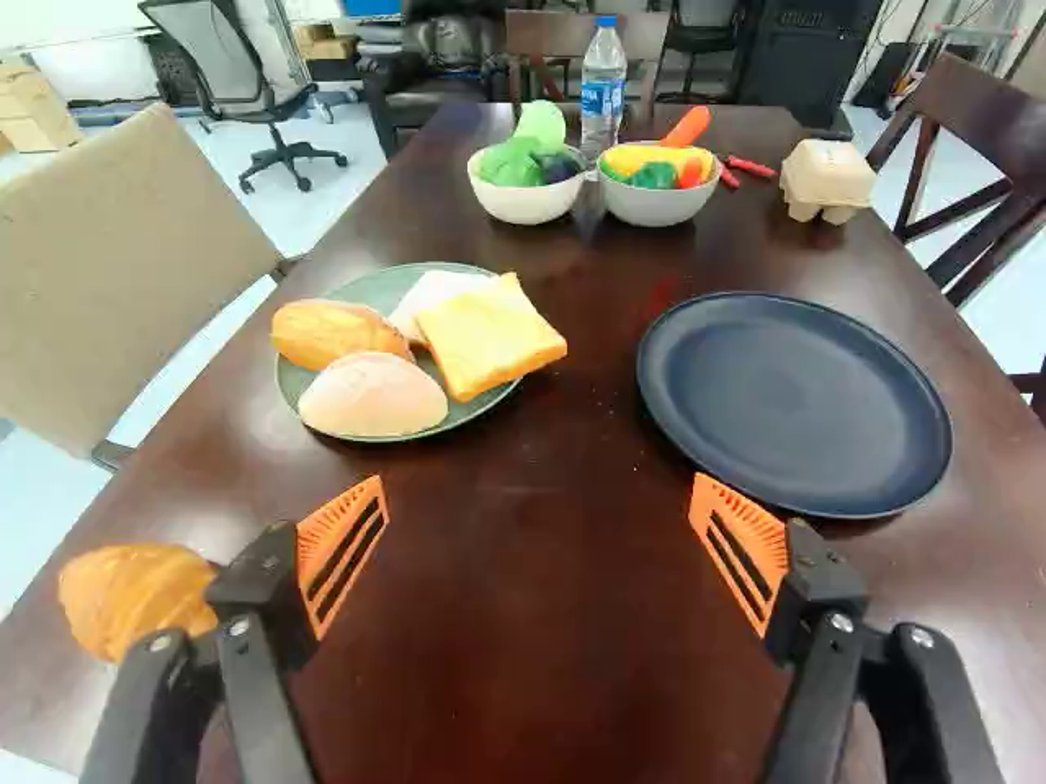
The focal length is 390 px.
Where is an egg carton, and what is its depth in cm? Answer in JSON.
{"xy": [827, 177], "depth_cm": 50.7}
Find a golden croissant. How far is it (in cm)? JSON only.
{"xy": [138, 598], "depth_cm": 21.8}
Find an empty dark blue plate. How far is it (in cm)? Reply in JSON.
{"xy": [795, 402], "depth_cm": 34.5}
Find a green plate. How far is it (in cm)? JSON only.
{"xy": [393, 288], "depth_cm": 45.5}
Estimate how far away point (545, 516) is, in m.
0.29
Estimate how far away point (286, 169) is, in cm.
267.3
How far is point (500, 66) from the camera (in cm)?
205.8
